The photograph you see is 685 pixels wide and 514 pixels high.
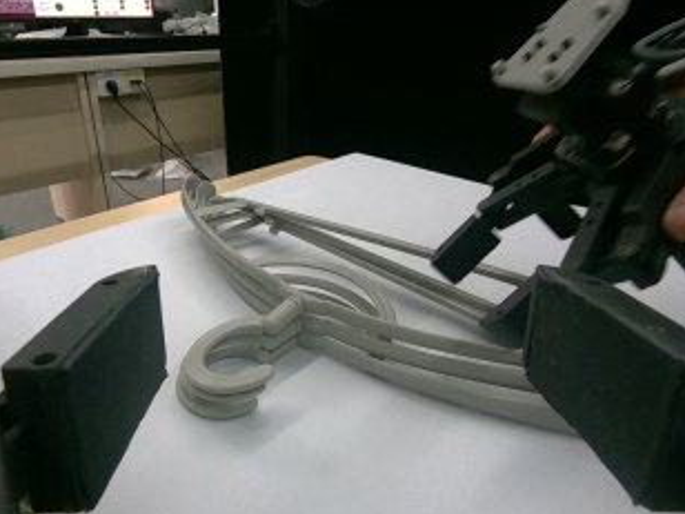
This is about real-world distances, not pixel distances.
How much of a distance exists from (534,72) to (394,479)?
8.07 inches

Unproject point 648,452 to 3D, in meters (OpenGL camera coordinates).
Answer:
(0.044, -0.029, -0.073)

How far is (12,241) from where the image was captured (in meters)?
0.49

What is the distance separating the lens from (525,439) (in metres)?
0.27

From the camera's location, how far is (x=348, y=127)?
1418mm

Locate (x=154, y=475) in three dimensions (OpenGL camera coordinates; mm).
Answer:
(-92, -107, -230)

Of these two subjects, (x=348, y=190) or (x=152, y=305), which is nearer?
(x=152, y=305)

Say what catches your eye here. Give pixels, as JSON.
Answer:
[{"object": "hangers", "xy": [325, 334]}]

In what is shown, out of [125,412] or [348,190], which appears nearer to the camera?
[125,412]

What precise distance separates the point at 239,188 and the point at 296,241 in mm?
212

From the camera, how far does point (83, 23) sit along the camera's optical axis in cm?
285.6

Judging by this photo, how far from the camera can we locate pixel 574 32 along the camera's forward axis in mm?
222

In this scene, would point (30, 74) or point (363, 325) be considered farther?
point (30, 74)

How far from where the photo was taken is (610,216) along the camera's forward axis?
8.83 inches

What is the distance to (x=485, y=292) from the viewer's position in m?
0.40

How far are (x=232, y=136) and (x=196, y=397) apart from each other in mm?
1417

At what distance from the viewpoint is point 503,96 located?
3.469ft

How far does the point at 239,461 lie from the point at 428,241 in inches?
12.05
